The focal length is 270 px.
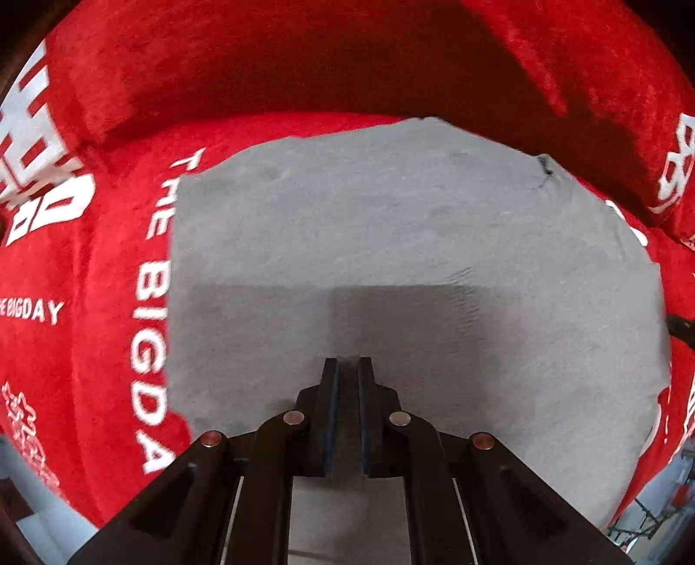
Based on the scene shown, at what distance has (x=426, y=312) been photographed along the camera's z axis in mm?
137

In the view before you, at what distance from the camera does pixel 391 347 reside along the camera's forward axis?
5.16 inches

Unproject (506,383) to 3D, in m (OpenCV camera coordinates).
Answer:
(0.086, 0.048, 0.124)

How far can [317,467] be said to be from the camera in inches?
2.49

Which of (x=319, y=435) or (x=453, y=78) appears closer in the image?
(x=319, y=435)

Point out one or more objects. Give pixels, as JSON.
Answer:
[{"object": "flat grey knit cloth", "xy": [391, 261]}]

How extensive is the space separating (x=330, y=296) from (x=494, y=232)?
0.11 meters

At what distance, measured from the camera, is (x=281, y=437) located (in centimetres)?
6.7

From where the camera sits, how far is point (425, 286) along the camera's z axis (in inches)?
5.56

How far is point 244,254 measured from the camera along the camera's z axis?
6.14 inches

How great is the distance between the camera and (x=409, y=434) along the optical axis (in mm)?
68

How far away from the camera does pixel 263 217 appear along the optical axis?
16.5 centimetres

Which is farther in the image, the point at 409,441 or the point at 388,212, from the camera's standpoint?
the point at 388,212

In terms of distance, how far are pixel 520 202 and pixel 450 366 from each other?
0.452 ft

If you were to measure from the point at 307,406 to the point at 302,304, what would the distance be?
6.0 cm

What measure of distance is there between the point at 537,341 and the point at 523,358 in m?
0.02

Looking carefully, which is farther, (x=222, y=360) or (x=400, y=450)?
(x=222, y=360)

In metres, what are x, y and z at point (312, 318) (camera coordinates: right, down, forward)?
(-0.019, 0.012, 0.135)
